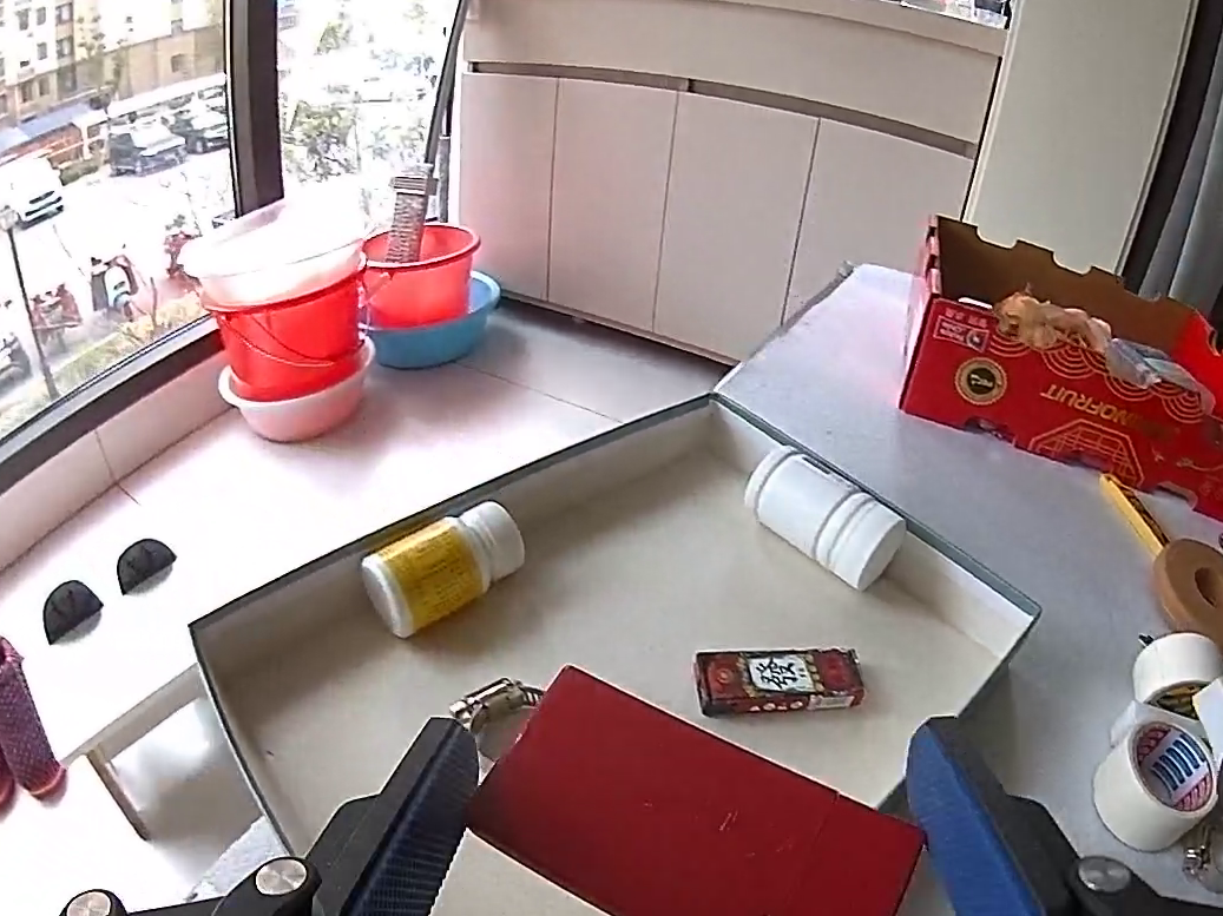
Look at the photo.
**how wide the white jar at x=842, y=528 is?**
about 3.7 centimetres

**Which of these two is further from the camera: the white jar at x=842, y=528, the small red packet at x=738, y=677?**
the white jar

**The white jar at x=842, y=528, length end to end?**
about 7.4 centimetres

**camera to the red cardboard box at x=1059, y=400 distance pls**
about 43.5 centimetres

